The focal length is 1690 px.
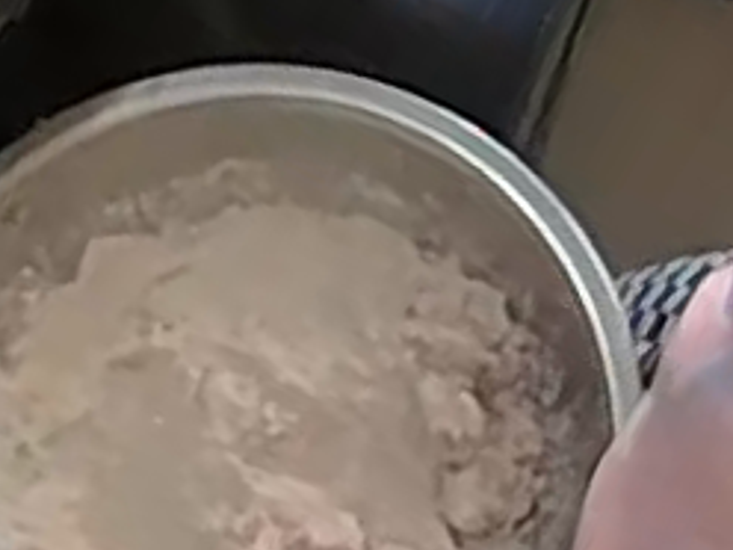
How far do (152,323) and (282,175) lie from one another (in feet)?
0.259

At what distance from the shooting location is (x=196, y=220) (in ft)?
2.306

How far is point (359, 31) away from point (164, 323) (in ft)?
1.327

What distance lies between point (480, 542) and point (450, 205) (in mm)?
134

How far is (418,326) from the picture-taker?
66.0cm

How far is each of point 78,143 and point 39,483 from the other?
0.136 meters

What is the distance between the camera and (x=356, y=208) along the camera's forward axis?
0.691m

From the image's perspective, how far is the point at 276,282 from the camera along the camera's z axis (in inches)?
27.38

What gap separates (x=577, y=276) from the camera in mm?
633

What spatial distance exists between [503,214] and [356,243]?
0.072 m

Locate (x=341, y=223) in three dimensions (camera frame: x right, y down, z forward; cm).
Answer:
(-1.0, -2.1, 69.7)

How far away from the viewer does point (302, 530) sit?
655 millimetres

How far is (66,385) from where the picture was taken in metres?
0.683

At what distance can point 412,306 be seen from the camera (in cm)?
68.0

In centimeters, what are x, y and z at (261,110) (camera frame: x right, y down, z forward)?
(-4.0, -6.3, 65.4)

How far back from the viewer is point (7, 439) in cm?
67.3

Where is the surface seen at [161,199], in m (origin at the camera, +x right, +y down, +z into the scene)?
(-0.083, -0.031, 0.697)

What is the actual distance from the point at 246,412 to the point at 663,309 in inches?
11.75
